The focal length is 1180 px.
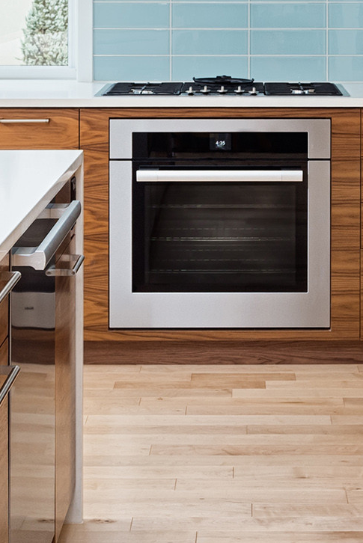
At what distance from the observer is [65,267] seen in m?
2.48

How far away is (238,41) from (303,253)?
97 cm

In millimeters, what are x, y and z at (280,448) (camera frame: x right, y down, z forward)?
(268, 474, 3240)

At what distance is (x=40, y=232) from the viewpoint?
218 cm

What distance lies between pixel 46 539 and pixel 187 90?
2090 mm

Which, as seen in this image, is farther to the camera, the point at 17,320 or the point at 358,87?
the point at 358,87

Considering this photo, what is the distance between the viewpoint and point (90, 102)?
388cm

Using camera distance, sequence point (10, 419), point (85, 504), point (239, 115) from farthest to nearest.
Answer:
point (239, 115) > point (85, 504) > point (10, 419)

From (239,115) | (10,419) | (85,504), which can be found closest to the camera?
(10,419)

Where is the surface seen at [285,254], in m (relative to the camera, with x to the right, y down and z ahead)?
(0.35, -0.06, 3.94)

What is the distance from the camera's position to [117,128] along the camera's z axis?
389cm

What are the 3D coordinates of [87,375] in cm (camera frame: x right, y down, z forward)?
(-30, 33, 396)

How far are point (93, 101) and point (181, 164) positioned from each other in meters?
0.36

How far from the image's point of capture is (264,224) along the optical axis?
3925mm

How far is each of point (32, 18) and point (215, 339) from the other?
1512 millimetres

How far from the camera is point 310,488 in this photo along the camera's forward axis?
2.96 m

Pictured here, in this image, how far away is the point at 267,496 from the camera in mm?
2919

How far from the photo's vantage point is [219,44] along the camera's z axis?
4424 millimetres

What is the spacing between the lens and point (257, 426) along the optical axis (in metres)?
3.42

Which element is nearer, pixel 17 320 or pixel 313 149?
pixel 17 320

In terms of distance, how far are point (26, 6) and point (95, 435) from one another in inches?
77.0

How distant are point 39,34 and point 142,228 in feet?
3.61

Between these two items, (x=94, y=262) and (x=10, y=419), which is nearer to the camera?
(x=10, y=419)
